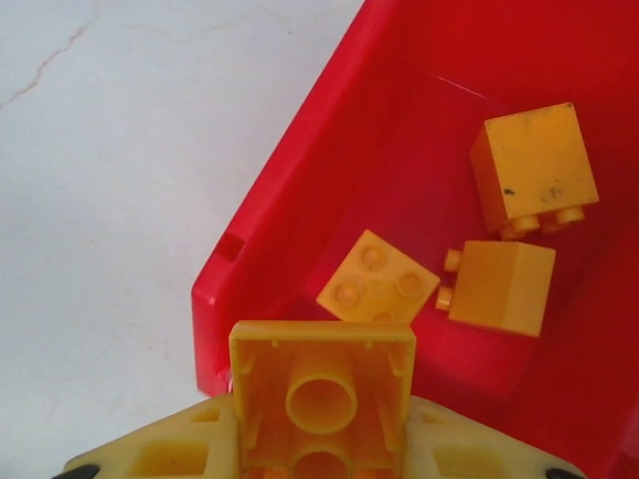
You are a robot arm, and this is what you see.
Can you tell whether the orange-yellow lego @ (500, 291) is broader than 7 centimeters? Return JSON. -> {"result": false}
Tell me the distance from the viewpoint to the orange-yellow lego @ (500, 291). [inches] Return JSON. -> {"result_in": 6.1}
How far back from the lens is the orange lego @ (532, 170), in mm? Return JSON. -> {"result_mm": 156}
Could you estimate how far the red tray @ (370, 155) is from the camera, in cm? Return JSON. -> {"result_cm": 18.5}
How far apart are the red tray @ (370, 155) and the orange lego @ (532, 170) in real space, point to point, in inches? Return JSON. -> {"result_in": 2.5}
